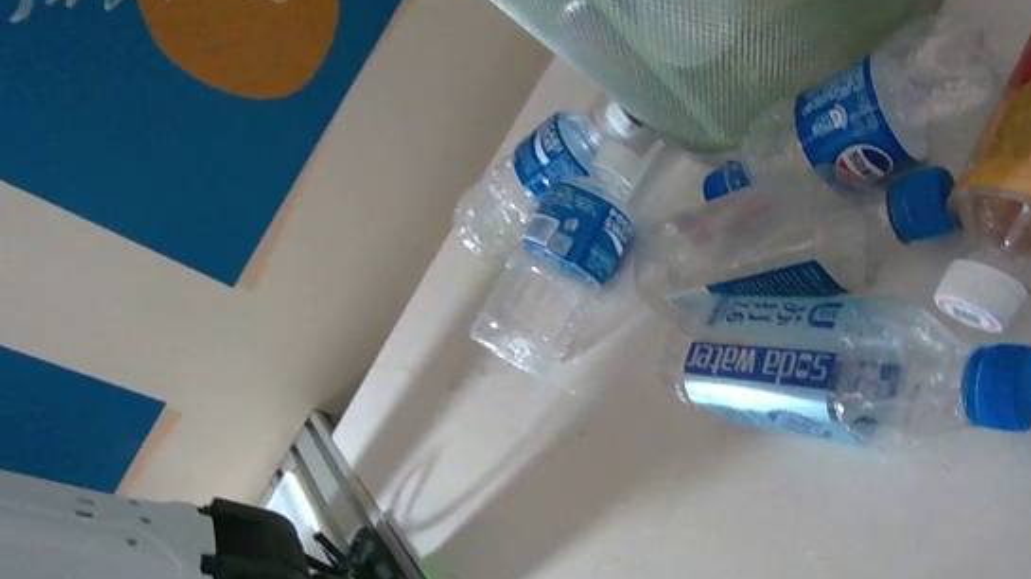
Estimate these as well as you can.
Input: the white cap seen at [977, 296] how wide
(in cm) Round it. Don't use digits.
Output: three centimetres
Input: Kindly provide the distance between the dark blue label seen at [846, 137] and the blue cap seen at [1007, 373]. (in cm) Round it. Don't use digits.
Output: fifteen centimetres
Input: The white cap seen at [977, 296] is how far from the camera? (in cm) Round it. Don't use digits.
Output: twenty-eight centimetres
